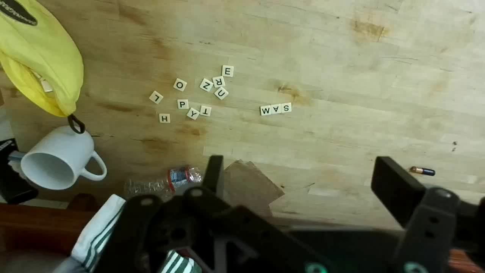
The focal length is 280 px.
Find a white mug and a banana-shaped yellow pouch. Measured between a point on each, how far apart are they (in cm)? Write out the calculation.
White mug: at (63, 155), depth ≈ 44.9 cm
Banana-shaped yellow pouch: at (56, 64), depth ≈ 41.2 cm
Gap in the image plane ≈ 13.8 cm
Depth gap = 44.9 - 41.2 = 3.7 cm
Total distance = √(gap in the image plane² + depth gap²) = √(13.8² + 3.7²) = 14.3 cm
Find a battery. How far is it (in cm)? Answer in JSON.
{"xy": [422, 171], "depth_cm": 60.7}
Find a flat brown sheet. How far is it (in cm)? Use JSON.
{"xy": [250, 189], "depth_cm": 62.5}
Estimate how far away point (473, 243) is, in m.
0.11
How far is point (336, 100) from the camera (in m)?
0.51
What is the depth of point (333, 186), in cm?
63.2
